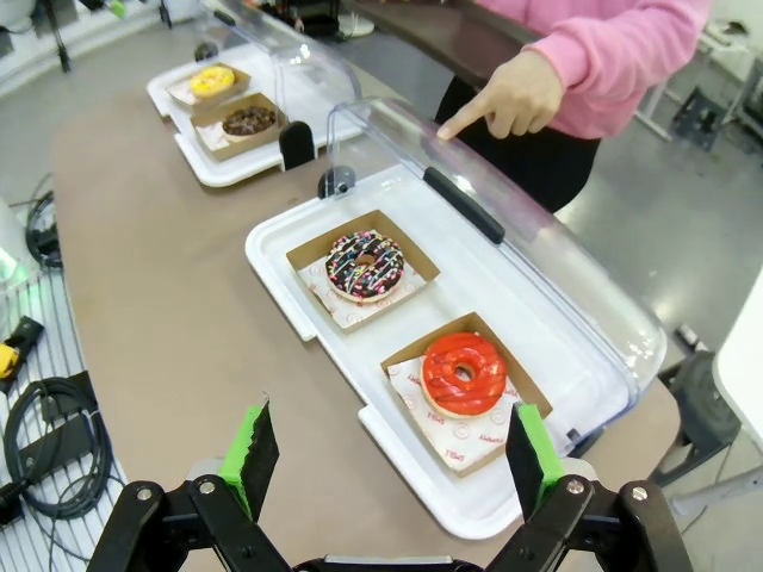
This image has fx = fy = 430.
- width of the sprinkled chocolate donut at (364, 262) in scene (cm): 8.9
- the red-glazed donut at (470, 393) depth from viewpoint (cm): 42.4
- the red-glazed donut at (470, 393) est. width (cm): 8.9
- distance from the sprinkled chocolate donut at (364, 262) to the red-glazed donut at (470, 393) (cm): 19.4
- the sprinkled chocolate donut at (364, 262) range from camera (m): 0.505
